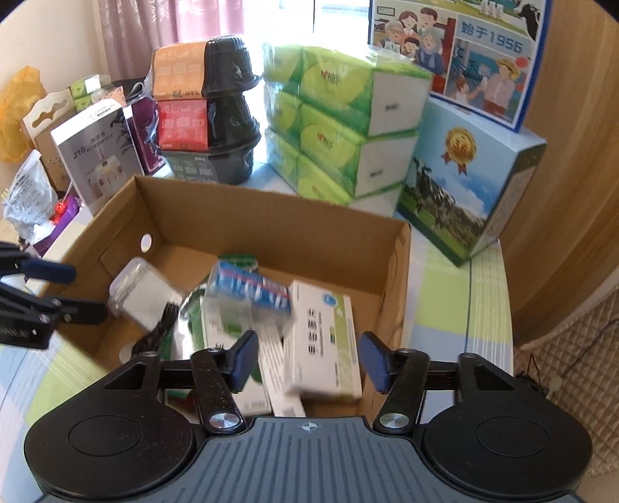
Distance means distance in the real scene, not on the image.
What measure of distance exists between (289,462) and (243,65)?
0.457 meters

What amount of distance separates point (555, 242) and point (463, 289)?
0.362m

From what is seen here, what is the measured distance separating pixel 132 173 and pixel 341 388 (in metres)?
0.518

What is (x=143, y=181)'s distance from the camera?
310 mm

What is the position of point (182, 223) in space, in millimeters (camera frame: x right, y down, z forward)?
(-168, -59, 355)

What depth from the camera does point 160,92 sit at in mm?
350

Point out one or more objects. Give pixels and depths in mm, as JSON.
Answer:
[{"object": "white medicine carton", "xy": [321, 341], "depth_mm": 273}]

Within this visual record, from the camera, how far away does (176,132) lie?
1.310 ft

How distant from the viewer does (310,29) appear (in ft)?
3.493

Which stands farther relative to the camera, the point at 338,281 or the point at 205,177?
the point at 205,177

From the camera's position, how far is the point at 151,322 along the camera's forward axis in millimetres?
290

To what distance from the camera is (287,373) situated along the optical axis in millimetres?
248

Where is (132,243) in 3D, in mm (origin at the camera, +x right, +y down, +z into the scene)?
(-237, -33, 334)

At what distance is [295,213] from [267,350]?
140 millimetres

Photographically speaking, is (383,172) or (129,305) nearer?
(129,305)

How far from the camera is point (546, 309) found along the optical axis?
633mm

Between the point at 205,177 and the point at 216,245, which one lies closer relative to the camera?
the point at 216,245

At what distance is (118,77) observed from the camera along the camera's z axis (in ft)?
4.062
